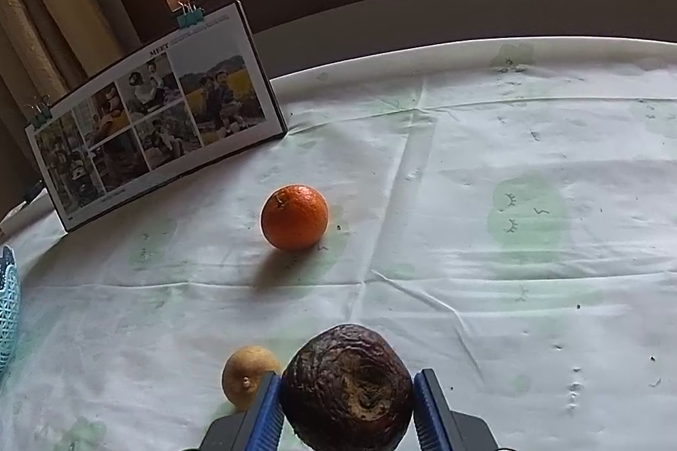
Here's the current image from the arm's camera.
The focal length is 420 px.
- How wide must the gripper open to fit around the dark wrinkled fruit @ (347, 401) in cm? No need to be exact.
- 4 centimetres
